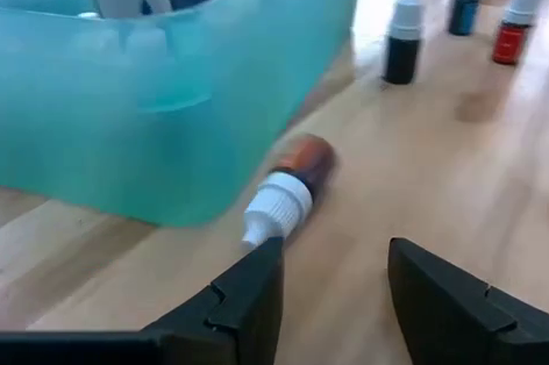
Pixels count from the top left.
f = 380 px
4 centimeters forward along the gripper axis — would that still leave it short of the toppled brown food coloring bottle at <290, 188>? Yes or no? no
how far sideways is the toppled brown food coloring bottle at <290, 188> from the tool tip Close to 1.6 centimeters left.
